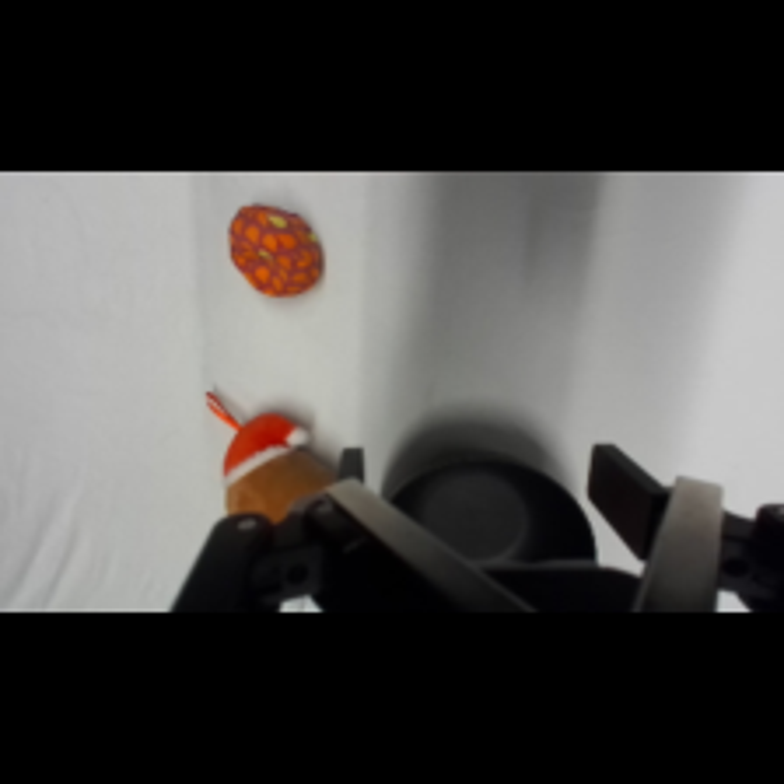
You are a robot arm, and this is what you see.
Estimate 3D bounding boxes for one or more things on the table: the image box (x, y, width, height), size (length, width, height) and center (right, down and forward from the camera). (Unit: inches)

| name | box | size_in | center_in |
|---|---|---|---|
| orange patterned ball | [231, 206, 91, 92] | [2.4, 2.4, 2.2] | [-3.3, -4.1, 12.7] |

